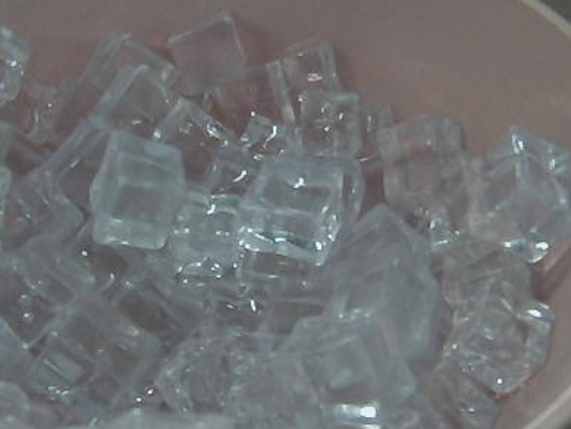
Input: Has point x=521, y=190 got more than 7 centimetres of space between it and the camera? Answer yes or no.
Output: yes
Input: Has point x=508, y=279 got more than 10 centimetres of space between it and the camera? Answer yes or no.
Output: yes
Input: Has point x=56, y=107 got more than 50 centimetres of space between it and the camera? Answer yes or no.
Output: no
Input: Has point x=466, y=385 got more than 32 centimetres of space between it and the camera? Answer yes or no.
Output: no
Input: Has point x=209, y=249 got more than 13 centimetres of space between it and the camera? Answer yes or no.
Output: yes
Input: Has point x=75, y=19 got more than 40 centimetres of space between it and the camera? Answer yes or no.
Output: no
